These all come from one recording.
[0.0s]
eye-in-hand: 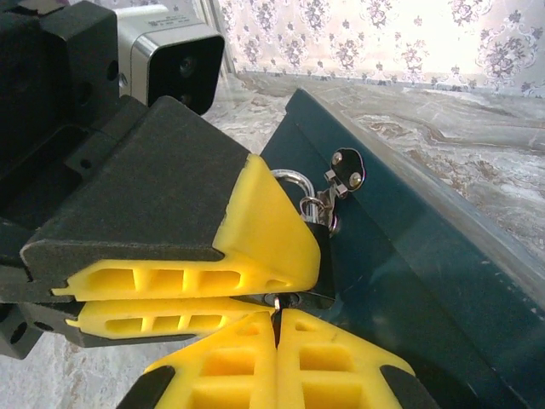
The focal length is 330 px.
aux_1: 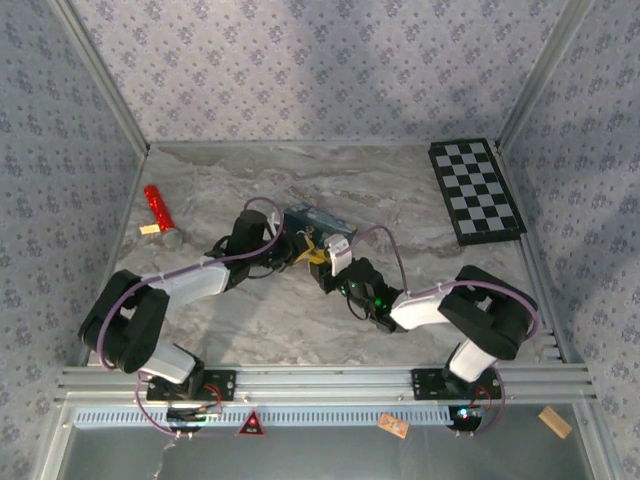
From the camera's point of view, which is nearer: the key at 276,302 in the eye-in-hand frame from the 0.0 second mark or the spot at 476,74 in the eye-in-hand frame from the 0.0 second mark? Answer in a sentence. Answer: The key at 276,302 in the eye-in-hand frame from the 0.0 second mark is closest.
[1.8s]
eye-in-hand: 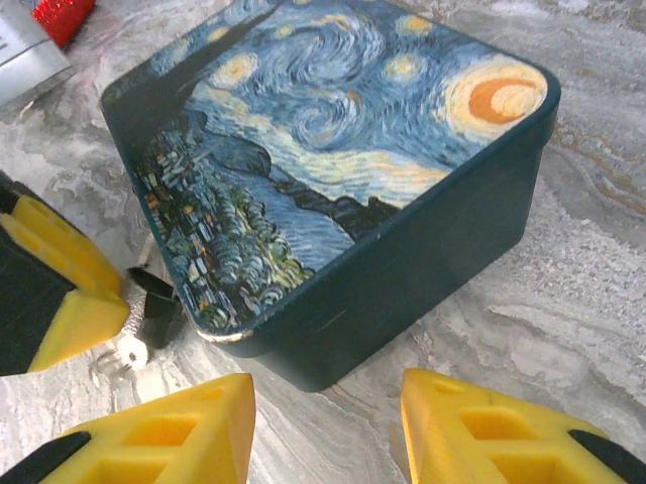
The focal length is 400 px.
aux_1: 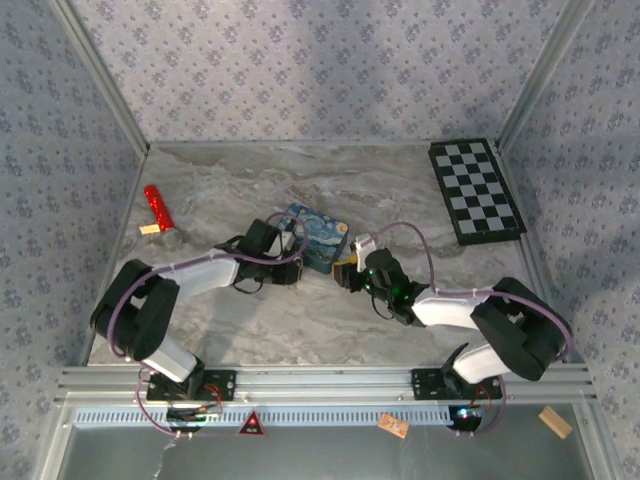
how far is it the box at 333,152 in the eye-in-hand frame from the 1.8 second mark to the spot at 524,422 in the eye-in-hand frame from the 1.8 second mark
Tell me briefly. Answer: Roughly 9.0cm in a straight line.
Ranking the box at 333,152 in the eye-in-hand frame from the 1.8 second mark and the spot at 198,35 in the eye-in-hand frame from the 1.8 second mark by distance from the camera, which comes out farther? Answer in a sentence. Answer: My answer is the spot at 198,35 in the eye-in-hand frame from the 1.8 second mark.
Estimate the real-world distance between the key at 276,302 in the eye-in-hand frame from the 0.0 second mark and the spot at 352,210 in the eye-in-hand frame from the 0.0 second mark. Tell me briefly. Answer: Somewhere around 4.1cm.
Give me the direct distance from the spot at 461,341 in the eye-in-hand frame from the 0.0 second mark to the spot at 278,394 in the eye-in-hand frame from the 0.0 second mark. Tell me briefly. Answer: roughly 4.4cm
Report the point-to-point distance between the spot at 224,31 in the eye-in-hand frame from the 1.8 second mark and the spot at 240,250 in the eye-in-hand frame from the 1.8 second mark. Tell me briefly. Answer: approx 13.4cm
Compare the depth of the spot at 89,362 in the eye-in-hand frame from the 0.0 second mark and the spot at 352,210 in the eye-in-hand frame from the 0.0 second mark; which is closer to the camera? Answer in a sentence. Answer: The spot at 352,210 in the eye-in-hand frame from the 0.0 second mark sits closer.
